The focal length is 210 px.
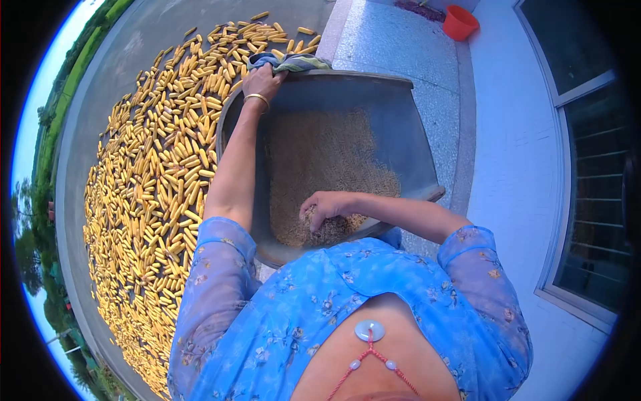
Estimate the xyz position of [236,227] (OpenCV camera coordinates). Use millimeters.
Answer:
(-119, 38, 256)

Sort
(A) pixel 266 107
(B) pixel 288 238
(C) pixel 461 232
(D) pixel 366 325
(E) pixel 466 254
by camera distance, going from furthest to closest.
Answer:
(B) pixel 288 238
(A) pixel 266 107
(C) pixel 461 232
(E) pixel 466 254
(D) pixel 366 325

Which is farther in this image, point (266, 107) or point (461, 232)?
point (266, 107)

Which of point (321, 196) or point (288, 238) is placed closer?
point (321, 196)

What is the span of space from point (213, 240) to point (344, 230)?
0.970 feet

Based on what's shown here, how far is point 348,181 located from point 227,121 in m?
0.34

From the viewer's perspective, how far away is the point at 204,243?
0.711 ft

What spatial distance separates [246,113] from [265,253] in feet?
0.99

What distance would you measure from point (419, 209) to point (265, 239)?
1.194ft

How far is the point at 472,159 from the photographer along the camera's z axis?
4.474 ft

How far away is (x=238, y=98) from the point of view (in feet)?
1.31

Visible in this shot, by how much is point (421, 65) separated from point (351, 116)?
4.871 feet

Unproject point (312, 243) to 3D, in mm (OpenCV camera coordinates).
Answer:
(-31, 109, 494)

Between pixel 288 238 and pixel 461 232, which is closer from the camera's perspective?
pixel 461 232

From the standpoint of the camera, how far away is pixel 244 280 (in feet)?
0.72

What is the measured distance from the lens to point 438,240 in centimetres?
33.9

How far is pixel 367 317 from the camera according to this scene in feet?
0.59

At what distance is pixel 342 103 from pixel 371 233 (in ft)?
1.20

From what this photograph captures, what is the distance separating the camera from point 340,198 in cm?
40.5

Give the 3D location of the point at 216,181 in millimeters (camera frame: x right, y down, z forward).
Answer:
(-166, -27, 282)

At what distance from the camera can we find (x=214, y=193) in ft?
0.91

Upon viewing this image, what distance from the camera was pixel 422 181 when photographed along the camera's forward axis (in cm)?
48.2

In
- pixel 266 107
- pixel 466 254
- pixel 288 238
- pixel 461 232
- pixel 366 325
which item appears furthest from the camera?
pixel 288 238
